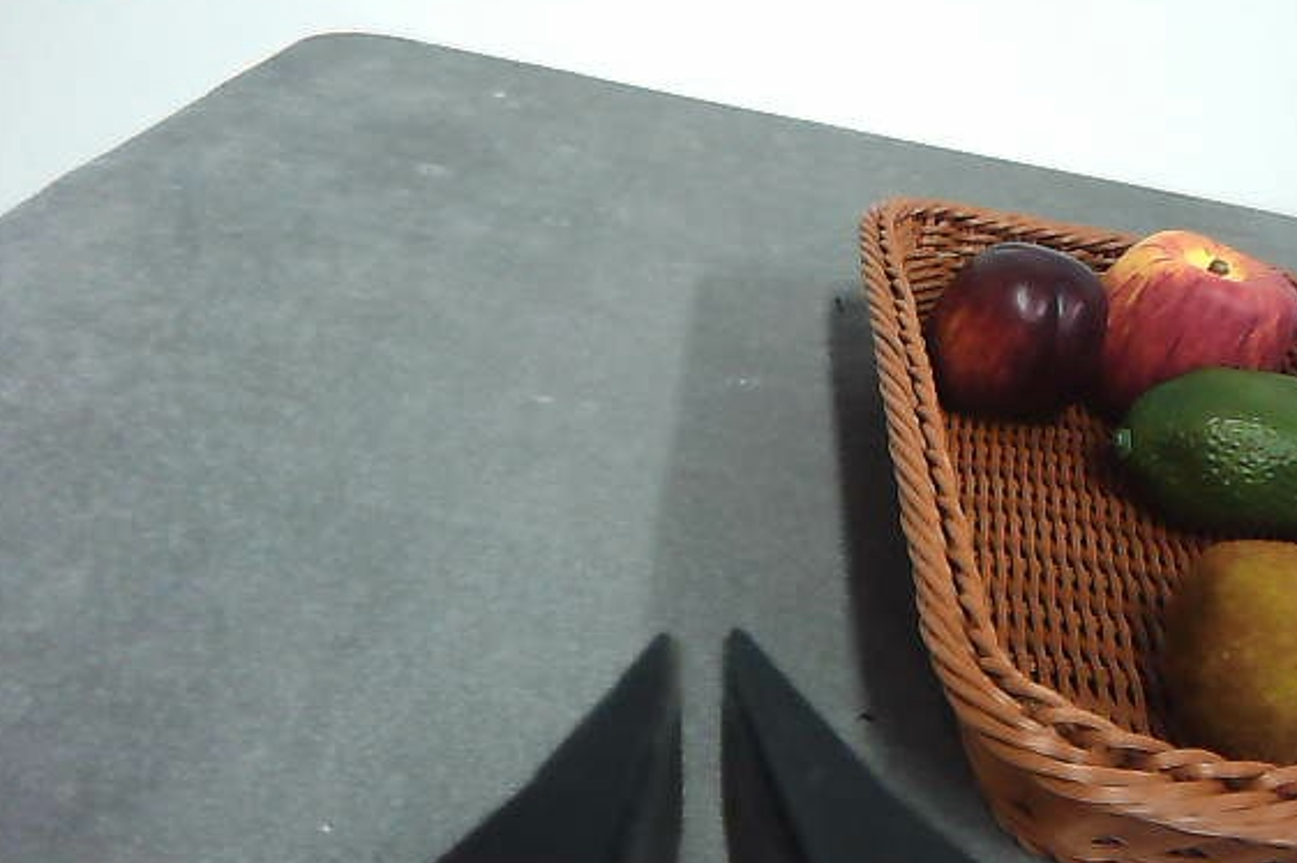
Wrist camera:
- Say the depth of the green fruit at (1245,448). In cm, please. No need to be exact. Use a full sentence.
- The z-distance from the camera to the green fruit at (1245,448) is 33 centimeters.
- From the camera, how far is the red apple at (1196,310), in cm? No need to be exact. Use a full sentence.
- The camera is separated from the red apple at (1196,310) by 37 centimeters.
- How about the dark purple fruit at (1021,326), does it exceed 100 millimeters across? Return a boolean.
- false
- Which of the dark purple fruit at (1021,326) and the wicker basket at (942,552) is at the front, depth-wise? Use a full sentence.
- The nearer to the camera, of the dark purple fruit at (1021,326) and the wicker basket at (942,552), is the wicker basket.
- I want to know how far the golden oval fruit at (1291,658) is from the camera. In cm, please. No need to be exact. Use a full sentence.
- The golden oval fruit at (1291,658) lies at roughly 25 centimeters from the camera.
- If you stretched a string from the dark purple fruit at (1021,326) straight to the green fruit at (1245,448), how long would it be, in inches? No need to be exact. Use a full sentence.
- The distance separating the dark purple fruit at (1021,326) and the green fruit at (1245,448) is roughly 3 inches.
